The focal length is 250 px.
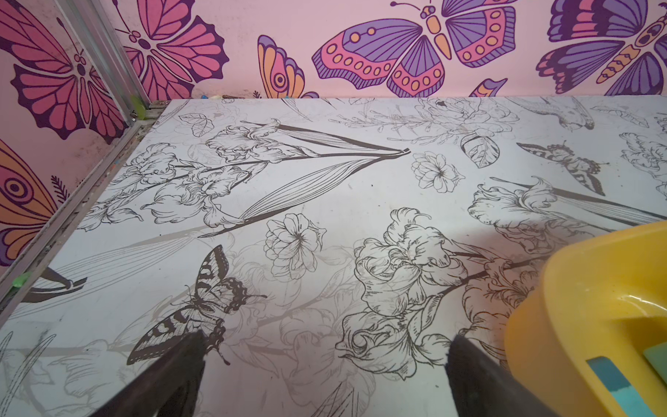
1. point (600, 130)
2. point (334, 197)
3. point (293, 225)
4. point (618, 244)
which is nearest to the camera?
point (618, 244)

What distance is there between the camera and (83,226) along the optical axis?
0.781 feet

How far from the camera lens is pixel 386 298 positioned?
19.1cm

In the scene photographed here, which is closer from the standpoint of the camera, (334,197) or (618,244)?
(618,244)

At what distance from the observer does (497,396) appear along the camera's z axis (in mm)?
67

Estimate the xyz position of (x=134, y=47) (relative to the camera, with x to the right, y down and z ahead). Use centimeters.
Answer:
(-30.9, -23.4, 38.2)

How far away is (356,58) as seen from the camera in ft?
1.24

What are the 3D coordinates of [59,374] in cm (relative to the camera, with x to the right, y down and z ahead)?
(-18.1, 10.3, 16.1)

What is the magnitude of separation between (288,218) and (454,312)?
158 millimetres

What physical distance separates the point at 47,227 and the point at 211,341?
0.28 meters

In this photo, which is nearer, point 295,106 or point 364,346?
point 364,346

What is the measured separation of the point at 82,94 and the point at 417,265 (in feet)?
1.61

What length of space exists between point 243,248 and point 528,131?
0.38 meters

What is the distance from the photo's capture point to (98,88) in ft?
1.23

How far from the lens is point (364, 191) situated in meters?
0.26

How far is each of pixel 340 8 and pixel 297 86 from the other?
11.9 centimetres

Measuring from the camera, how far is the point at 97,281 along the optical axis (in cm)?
20.2

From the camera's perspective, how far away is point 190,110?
0.37 metres

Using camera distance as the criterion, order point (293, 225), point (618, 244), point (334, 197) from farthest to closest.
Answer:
point (334, 197) > point (293, 225) > point (618, 244)

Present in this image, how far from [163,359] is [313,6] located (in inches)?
15.91

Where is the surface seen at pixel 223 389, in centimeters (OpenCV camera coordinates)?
(-7.0, 10.8, 15.7)

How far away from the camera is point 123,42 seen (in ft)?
1.24
